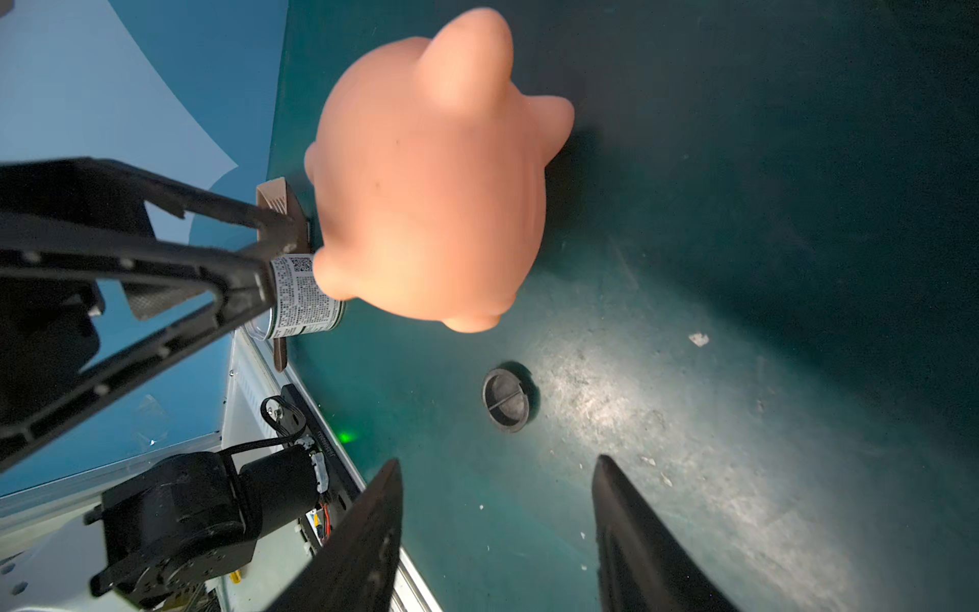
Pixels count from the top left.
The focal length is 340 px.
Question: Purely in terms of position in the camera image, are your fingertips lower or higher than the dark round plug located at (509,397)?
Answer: In the camera image, the fingertips appear lower than the dark round plug located at (509,397).

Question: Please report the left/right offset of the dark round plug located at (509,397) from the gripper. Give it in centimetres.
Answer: Roughly 1.2 centimetres to the right for the dark round plug located at (509,397).

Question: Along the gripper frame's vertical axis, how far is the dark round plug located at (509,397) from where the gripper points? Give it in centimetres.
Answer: The TCP, moving up or down in the end effector's frame to center on the dark round plug located at (509,397), needs to go 5.8 centimetres down.

